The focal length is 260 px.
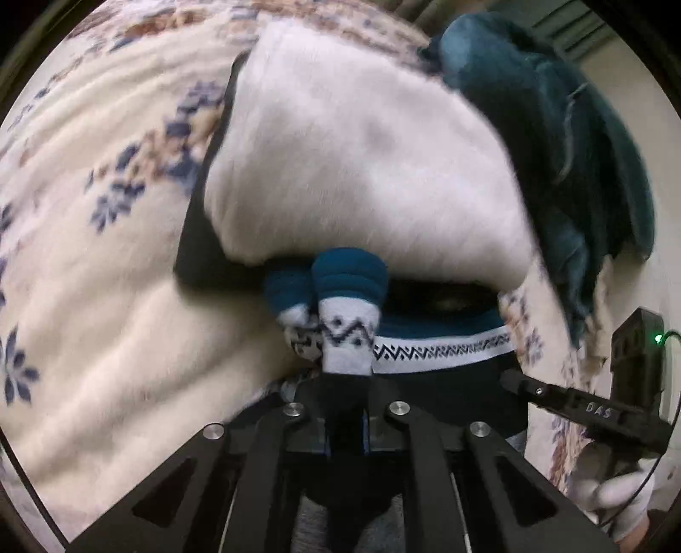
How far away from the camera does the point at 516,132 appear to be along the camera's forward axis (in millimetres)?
270

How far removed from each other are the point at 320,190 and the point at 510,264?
149 mm

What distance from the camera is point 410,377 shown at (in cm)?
14.2

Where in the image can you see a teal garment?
[553,149]

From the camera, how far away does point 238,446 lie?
0.206ft

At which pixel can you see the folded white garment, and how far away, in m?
(358, 170), 0.112 m

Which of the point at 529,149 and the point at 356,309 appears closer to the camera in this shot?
the point at 356,309

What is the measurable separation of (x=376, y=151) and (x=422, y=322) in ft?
0.352

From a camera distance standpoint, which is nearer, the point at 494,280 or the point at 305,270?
the point at 305,270

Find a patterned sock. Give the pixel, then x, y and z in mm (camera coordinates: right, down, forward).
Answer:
(347, 336), at (2, 19, 99)

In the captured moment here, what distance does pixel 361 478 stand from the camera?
80 millimetres

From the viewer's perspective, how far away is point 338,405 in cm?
8.8

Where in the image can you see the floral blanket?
(107, 319)

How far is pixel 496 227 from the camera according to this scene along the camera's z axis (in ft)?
0.506

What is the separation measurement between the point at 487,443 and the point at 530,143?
42.3 cm

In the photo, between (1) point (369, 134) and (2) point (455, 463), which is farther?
(1) point (369, 134)

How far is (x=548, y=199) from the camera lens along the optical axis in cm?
33.0

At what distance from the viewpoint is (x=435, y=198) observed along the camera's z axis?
0.133 metres

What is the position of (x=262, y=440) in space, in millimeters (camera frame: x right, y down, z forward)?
(-22, 43, 61)

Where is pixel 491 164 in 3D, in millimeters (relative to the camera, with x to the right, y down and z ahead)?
(123, -101, 172)

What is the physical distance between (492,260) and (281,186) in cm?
14.0
